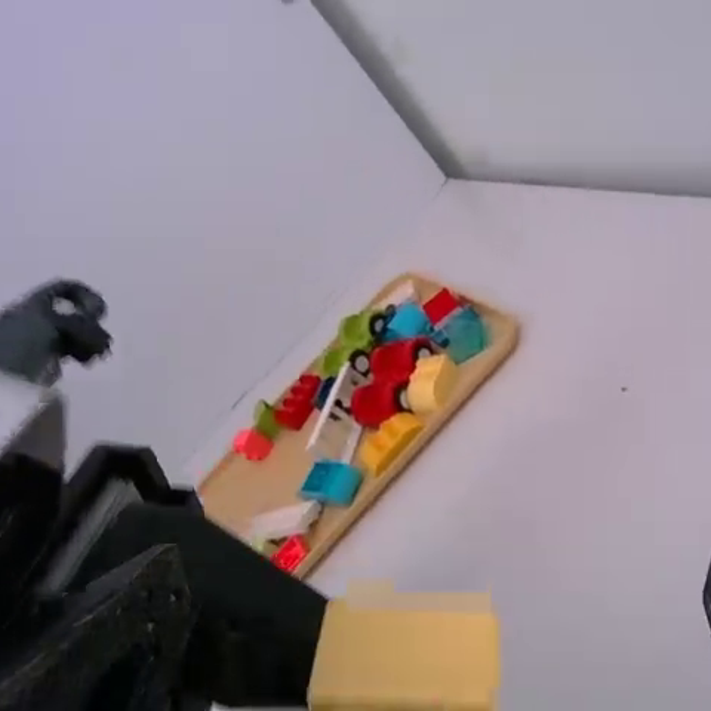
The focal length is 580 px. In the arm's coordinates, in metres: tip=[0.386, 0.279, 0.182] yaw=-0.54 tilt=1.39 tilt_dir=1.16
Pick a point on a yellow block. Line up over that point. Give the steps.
Yellow block: pixel (405, 652)
Going straight down, the gripper lands at: (504, 618)
Error right in the picture ≈ -0.016 m
Error up in the picture ≈ -0.004 m
Picture right, in the arm's axes = (cos(yaw), sin(yaw)) = (cos(-0.54), sin(-0.54)) = (0.858, -0.514)
Picture up, in the arm's axes = (-sin(yaw), cos(yaw)) = (0.514, 0.858)
Move = error right × picture right + error up × picture up = -0.016 × (0.858, -0.514) + (-0.004) × (0.514, 0.858) = (-0.016, 0.005) m
Goal = tip + move = (0.386, 0.279) + (-0.016, 0.005) = (0.370, 0.284) m
Distance to move = √((-0.016)² + 0.005²) = 0.017 m
Lined up to begin with (within 0.02 m)? 0.017 < 0.02, so yes
